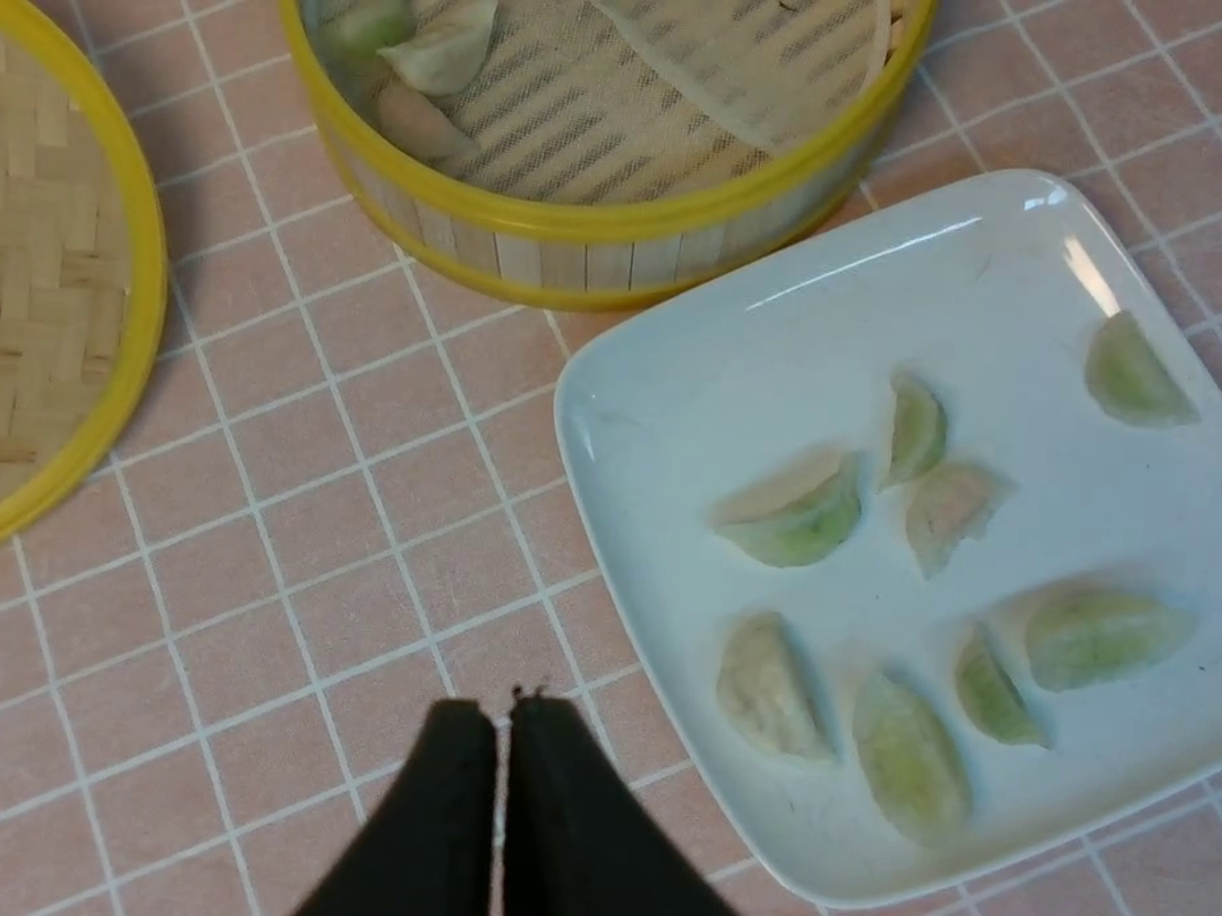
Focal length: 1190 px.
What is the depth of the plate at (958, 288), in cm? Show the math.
Physical size ≈ 24.0 cm
Edges: (810, 240), (1084, 830)
Apparent size = sqrt((1084 - 810)^2 + (830 - 240)^2) = 651 px
Depth = focal length * physical size / apparent size = 1190 * 24.0 / 651 = 43.9 cm
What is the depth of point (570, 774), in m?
0.098
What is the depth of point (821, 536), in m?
0.449
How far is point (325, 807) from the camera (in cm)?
44.9
